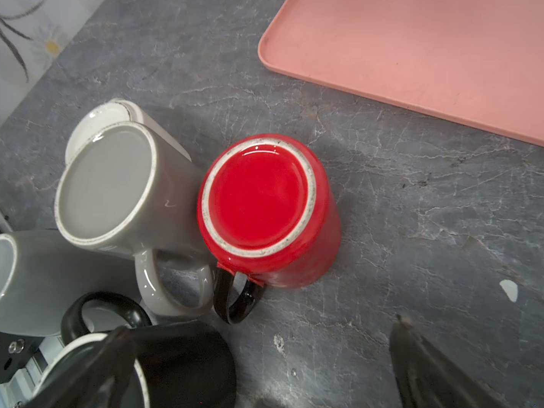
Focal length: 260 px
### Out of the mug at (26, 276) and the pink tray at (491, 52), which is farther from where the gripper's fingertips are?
pink tray

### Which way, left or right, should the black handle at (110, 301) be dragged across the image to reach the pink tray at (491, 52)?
right

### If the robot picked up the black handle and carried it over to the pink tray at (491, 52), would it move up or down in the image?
up

